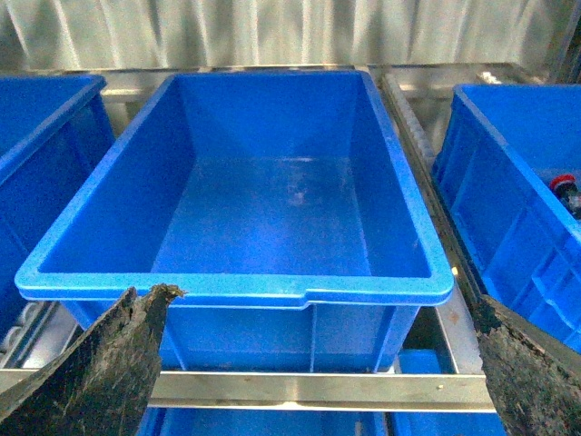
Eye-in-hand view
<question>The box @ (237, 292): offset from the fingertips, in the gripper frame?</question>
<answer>Go 49 mm to the left, 112 mm down and 133 mm forward.</answer>
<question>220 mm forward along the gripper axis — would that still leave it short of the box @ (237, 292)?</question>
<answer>No.</answer>
